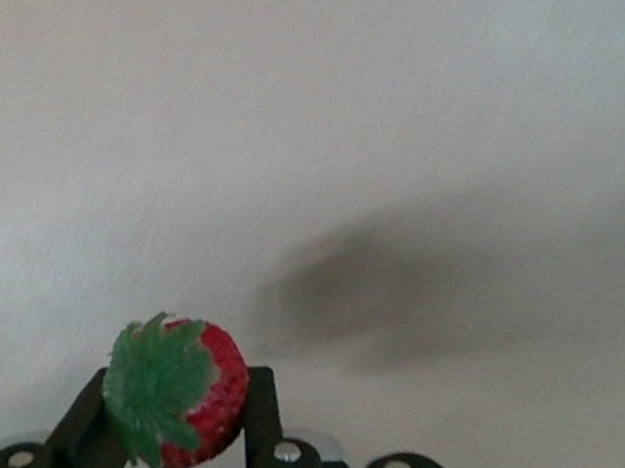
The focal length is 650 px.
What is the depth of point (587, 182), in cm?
16.2
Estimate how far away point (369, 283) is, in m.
0.180
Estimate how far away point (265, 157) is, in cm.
18.7
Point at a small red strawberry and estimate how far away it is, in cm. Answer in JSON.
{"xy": [177, 378], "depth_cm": 13.1}
